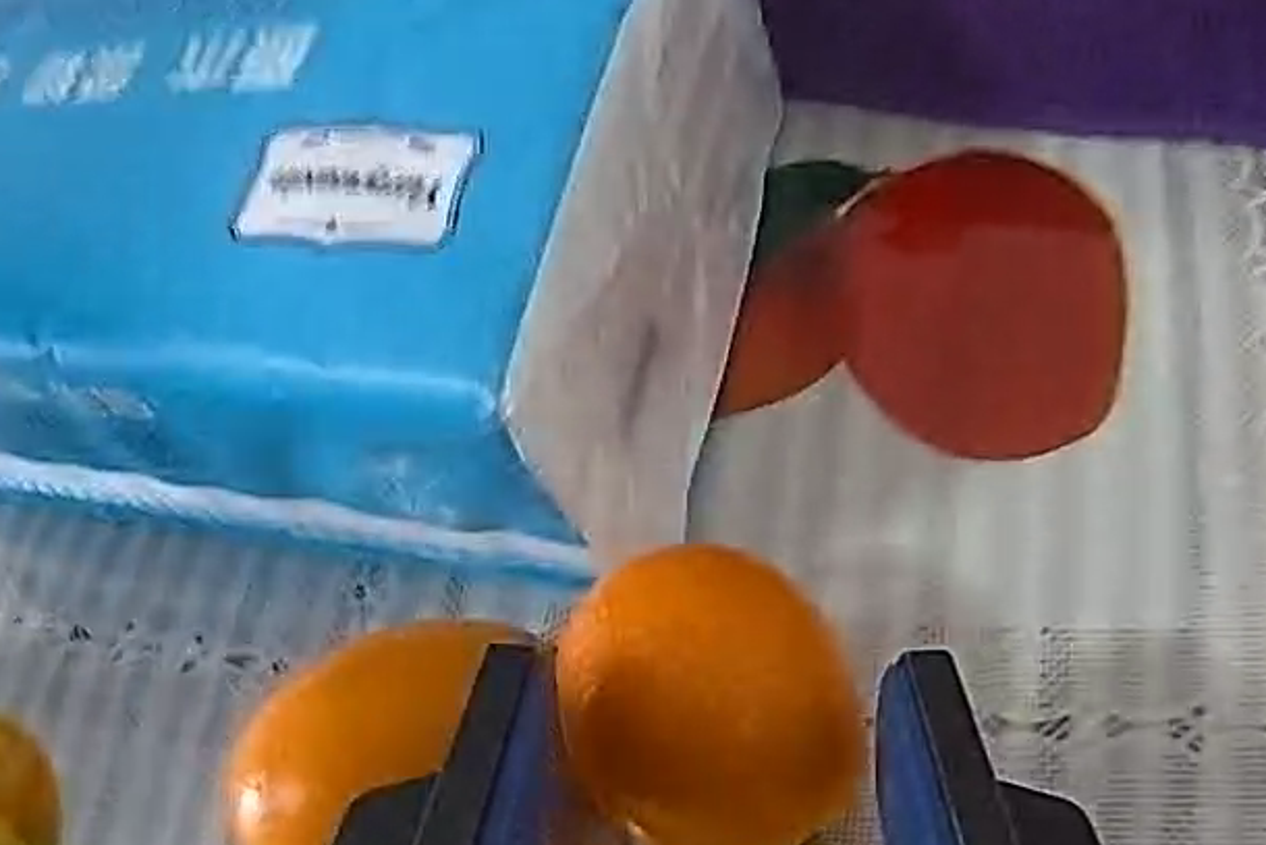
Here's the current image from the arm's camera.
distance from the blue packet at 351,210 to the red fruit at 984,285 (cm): 9.0
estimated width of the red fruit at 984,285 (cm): 4.0
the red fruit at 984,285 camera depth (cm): 17.8
